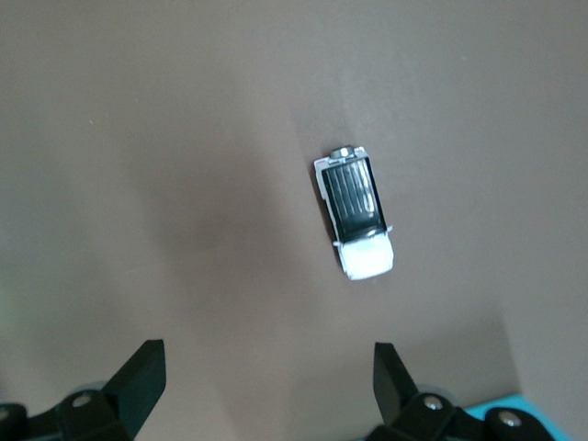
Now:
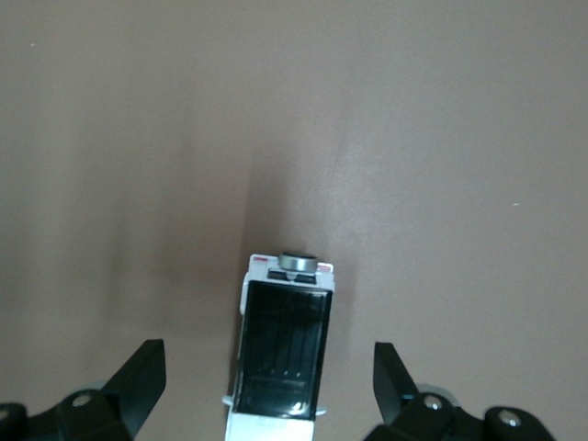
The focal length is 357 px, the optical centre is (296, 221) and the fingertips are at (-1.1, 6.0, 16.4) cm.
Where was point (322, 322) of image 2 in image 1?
[369, 175]
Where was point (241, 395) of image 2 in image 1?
[342, 234]
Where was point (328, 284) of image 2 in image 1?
[364, 155]
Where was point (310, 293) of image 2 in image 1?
[356, 163]
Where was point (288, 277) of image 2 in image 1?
[340, 161]
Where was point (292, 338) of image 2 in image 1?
[357, 191]
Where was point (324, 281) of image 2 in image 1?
[361, 155]
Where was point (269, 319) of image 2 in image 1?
[341, 186]
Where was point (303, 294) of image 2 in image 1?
[352, 165]
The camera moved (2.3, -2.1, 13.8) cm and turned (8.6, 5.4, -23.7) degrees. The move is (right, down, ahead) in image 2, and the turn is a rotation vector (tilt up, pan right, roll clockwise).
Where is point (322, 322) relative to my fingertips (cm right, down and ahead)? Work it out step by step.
In image 1: (369, 175)
Lens distortion: small
Without the rotation = (369, 175) rotated by (-8.6, -5.4, 23.7) degrees = (336, 253)
Disparity in y = 253 - 322 = -69 px
Pixels from centre = 253 - 221 = 32 px
Depth = (focal length * move down - pixels from centre * move ahead) / disparity = (357 * (-2.1) - 32 * 13.8) / (-69) = (-749.7 - 441.6) / (-69) = -1191.3 / (-69) = 17.3 cm
Right of the camera = (x - centre x) * depth / focal length = (322 - 296) * 17.3 / 357 = 1.3 cm
Down from the camera = (y - centre y) * depth / focal length = (322 - 221) * 17.3 / 357 = 4.9 cm
From the fingertips = (right, down, depth) - fingertips = (1.3, 4.9, 17.3) - (-1.1, 6.0, 16.4) = (2.4, -1.1, 0.9) cm
If I closed now, would that point be between the fingertips? maybe
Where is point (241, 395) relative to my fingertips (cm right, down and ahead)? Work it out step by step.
In image 1: (342, 234)
Lens distortion: small
Without the rotation = (342, 234) rotated by (-8.6, -5.4, 23.7) degrees = (289, 297)
Disparity in y = 297 - 395 = -98 px
Pixels from centre = 297 - 221 = 76 px
Depth = (focal length * move down - pixels from centre * move ahead) / disparity = (357 * (-2.1) - 76 * 13.8) / (-98) = (-749.7 - 1048.8) / (-98) = -1798.5 / (-98) = 18.4 cm
Right of the camera = (x - centre x) * depth / focal length = (241 - 296) * 18.4 / 357 = -2.8 cm
Down from the camera = (y - centre y) * depth / focal length = (395 - 221) * 18.4 / 357 = 9.0 cm
From the fingertips = (right, down, depth) - fingertips = (-2.8, 9.0, 18.4) - (-1.1, 6.0, 16.4) = (-1.7, 3.0, 2.0) cm
If I closed now, would that point be between the fingertips? no
